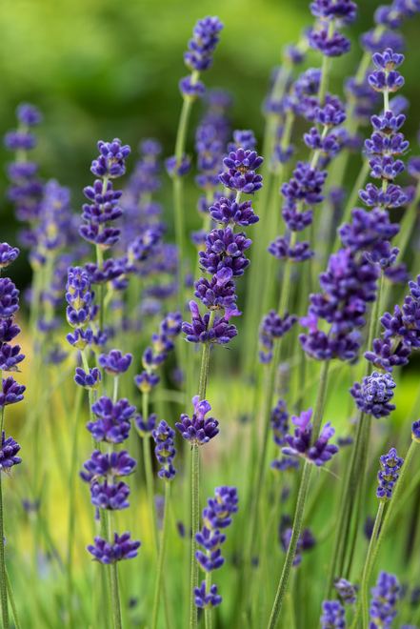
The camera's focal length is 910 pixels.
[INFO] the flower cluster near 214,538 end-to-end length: 3.8 cm
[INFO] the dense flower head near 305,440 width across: 1.6 cm
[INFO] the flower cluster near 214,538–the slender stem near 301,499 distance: 2.9 cm
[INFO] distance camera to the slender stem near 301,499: 27.7 cm
